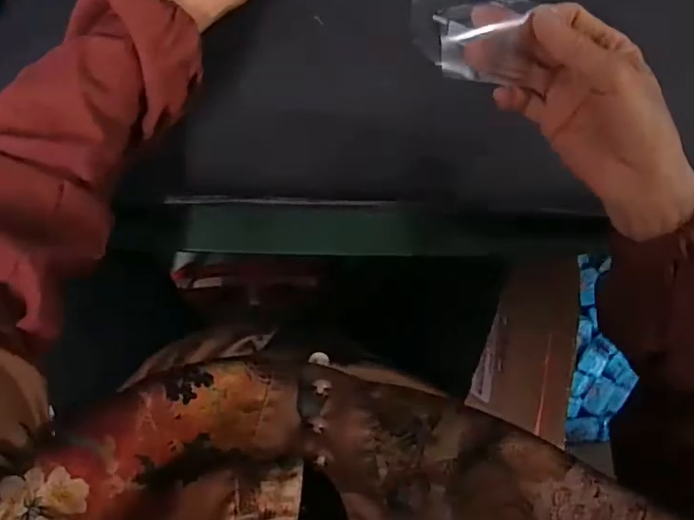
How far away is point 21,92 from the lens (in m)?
0.258

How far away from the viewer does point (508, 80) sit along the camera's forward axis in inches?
12.18

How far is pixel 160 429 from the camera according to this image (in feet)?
0.847

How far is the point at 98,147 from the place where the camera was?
27.8 centimetres

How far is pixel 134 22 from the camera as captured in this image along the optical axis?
0.269 m

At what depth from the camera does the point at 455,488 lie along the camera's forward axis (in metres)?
0.268

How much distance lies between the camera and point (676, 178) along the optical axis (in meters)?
0.257
